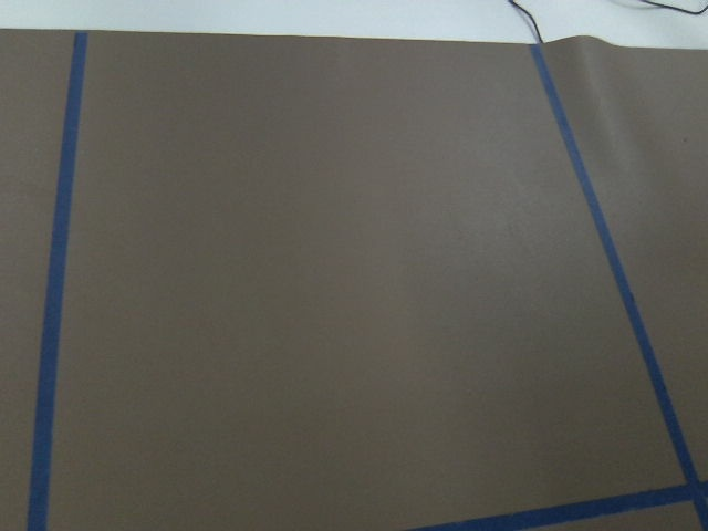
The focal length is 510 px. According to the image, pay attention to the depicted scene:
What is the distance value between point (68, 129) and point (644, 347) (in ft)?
1.472

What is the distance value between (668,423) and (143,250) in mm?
377

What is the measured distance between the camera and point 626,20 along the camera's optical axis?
69.6 cm

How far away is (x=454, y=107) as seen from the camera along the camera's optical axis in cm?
44.0

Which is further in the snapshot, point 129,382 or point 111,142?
point 111,142

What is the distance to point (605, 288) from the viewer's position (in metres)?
0.390

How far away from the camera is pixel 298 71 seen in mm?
430

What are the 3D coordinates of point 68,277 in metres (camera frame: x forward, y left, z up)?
(0.330, 0.184, -0.006)

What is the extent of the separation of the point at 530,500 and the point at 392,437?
0.094 m

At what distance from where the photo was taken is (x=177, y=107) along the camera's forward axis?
0.396m

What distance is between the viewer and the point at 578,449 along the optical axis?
33.6 centimetres

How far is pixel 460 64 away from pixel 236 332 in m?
0.311

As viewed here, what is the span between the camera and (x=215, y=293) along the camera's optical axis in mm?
341

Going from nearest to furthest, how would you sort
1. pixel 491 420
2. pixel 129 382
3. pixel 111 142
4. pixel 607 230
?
pixel 129 382 → pixel 491 420 → pixel 111 142 → pixel 607 230

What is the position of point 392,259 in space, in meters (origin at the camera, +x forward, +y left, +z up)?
(0.372, -0.027, 0.007)

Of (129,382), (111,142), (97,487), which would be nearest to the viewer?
(97,487)

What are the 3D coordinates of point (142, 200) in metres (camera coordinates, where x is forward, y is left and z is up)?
(0.360, 0.149, 0.047)

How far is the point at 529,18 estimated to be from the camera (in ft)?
2.177

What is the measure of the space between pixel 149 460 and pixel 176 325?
3.19 inches

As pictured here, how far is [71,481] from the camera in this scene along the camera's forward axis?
0.284 m

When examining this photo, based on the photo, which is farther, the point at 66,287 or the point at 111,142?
the point at 111,142

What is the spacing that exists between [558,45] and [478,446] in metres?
0.381

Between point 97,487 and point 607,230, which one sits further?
point 607,230
